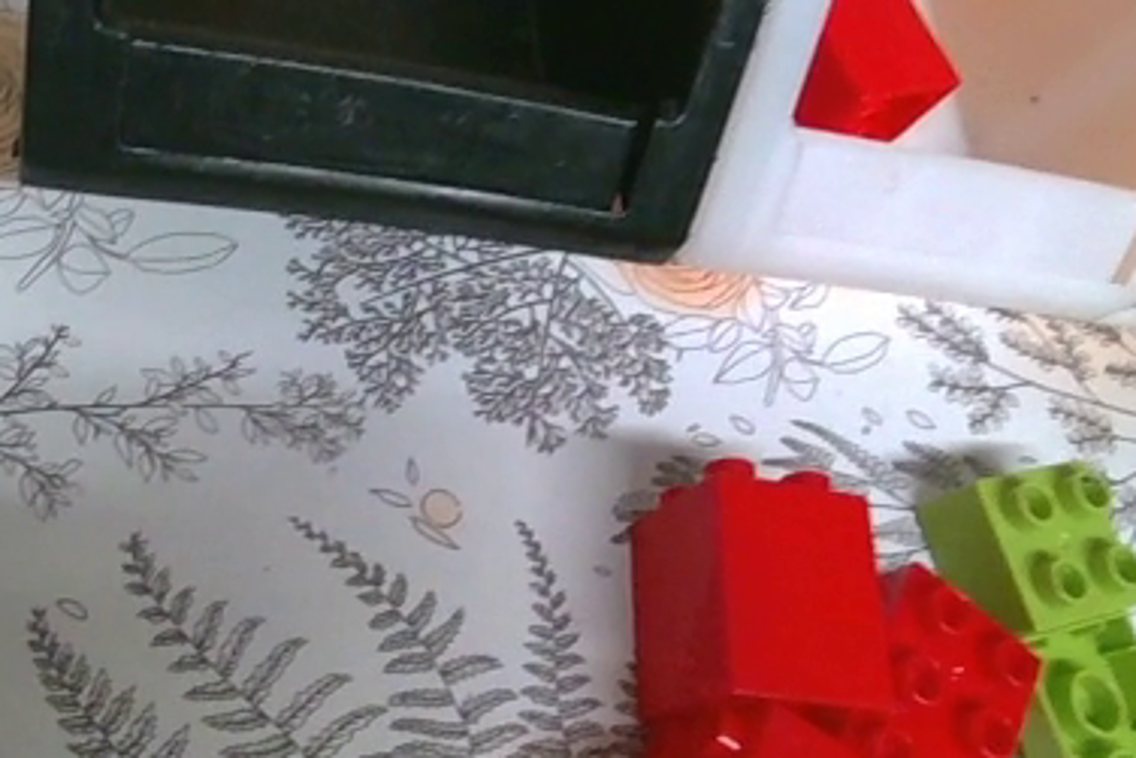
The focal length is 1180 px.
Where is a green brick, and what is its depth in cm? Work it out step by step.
Position in the image: (1025, 542)
Opposite edges: (1006, 478), (1063, 631)
Apparent span = sqrt((1063 - 1006)**2 + (631 - 478)**2) = 163 px
Real span ~ 3.1 cm
Depth = focal length * real span / apparent span = 1180 * 3.1 / 163 = 22.4 cm
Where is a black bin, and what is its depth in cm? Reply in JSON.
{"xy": [481, 28], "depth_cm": 26.3}
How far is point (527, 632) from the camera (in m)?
0.214
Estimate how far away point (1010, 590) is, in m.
0.231
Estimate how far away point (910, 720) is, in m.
0.207
